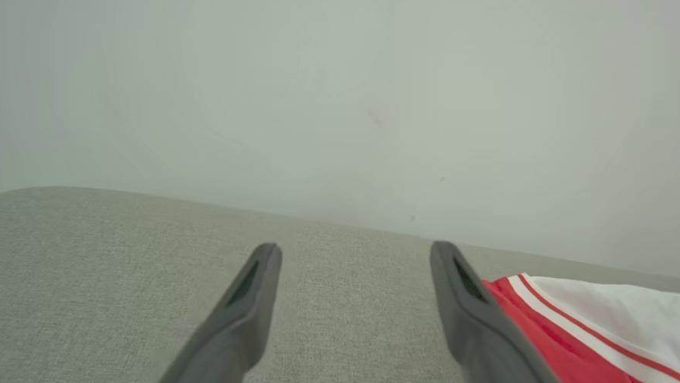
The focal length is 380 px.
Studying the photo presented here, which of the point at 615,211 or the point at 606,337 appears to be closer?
the point at 606,337

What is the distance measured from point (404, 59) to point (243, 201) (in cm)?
36.5

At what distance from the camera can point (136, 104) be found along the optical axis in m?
0.594

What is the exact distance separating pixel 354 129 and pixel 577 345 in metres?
0.485

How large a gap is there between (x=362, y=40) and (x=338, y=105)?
0.344ft

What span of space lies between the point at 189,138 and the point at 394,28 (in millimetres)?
370

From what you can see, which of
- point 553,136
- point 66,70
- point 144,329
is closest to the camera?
point 144,329

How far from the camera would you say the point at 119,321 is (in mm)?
235

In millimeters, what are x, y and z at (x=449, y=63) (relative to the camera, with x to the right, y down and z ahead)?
(176, -206, 612)

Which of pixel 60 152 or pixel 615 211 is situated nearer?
pixel 60 152

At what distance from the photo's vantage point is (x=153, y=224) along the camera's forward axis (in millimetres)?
347

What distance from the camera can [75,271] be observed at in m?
0.270

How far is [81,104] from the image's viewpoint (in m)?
0.585

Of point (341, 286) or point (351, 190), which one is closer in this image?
point (341, 286)

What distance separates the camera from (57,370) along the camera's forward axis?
19.7 cm

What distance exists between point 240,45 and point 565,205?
67.4 centimetres

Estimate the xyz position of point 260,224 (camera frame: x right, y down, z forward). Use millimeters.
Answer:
(-83, 34, 395)

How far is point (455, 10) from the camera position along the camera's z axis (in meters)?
0.580

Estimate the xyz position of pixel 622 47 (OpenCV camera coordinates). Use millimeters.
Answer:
(476, -245, 625)

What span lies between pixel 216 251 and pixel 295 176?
355 millimetres

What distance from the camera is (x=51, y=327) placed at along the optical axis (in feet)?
0.727

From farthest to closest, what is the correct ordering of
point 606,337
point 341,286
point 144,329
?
point 341,286, point 144,329, point 606,337

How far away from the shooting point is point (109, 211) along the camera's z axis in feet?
1.177
